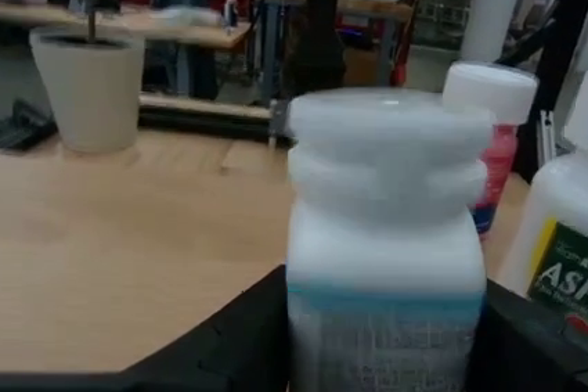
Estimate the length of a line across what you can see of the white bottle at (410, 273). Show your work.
Real size ≈ 3.4 cm
Opposite edges: (286, 272), (484, 275)
Size in the image = √((484 - 286)² + (275 - 272)²) = 198 px
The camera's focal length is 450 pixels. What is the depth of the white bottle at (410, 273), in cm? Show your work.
Depth = focal length · real size / size in the image = 450 · 3.4 / 198 = 7.7 cm
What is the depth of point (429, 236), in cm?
7.7
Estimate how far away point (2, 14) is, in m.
1.921
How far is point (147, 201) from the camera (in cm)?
20.7
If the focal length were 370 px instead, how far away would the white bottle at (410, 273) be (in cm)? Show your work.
Depth = focal length · real size / size in the image = 370 · 3.4 / 198 = 6.4 cm
